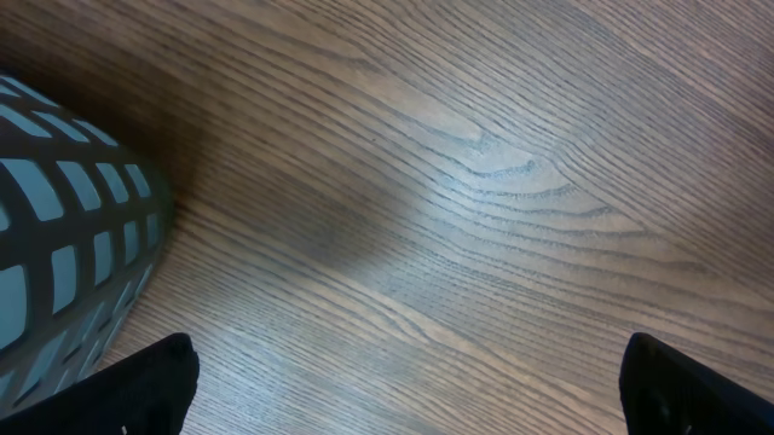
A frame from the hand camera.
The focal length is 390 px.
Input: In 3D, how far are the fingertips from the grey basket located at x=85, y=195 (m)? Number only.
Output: 0.121
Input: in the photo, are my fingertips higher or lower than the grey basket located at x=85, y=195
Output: lower
